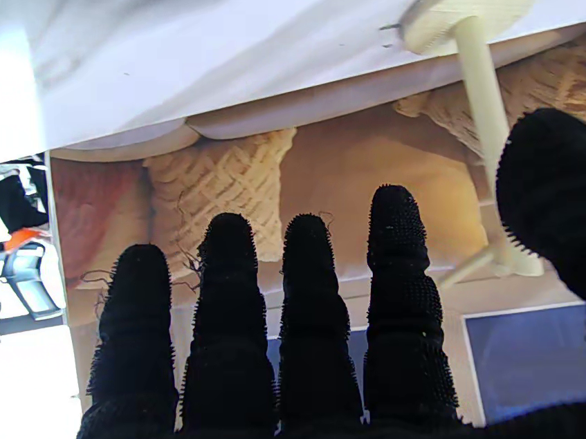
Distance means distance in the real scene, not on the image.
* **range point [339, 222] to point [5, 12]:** 36 cm.
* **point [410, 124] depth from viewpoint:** 45 cm.
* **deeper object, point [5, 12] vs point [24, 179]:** Point [24, 179].
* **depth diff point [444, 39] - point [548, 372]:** -11 cm.
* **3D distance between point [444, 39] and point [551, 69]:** 21 cm.
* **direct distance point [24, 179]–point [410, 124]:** 245 cm.
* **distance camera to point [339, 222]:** 47 cm.
